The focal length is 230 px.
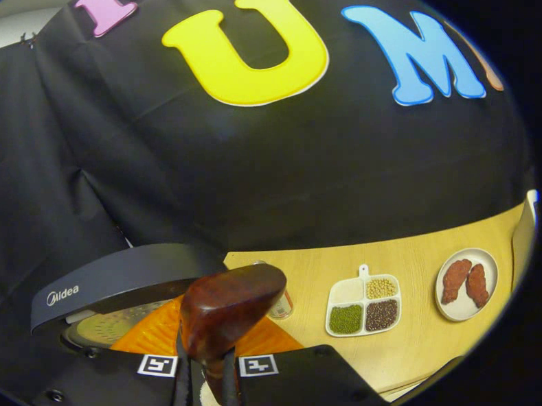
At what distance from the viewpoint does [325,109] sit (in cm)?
47.8

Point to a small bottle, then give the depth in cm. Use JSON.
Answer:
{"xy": [281, 306], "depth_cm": 40.8}

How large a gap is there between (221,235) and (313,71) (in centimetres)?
66.0

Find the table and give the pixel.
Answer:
(418,356)

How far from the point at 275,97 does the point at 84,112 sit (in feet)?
2.124

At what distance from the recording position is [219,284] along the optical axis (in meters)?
0.071

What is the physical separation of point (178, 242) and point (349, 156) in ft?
2.377

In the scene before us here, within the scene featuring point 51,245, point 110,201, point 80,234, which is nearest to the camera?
point 51,245

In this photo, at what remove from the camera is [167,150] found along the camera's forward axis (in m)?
0.581

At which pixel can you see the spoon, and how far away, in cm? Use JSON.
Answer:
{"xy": [229, 309], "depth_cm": 6.5}

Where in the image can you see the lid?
(116, 282)

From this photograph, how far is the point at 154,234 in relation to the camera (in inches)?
31.78

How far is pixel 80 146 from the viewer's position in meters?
0.563

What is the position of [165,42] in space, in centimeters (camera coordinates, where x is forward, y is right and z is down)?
(37.5, -22.6, -48.7)

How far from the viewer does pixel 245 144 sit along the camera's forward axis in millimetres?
556

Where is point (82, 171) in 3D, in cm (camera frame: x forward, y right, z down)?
(61.2, -71.9, -15.0)

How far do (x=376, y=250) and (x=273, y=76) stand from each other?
22.02 inches

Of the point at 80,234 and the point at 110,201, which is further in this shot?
the point at 110,201

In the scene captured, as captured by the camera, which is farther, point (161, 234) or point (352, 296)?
point (161, 234)

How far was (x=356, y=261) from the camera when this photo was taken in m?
0.543

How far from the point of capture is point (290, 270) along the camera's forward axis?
0.590 m
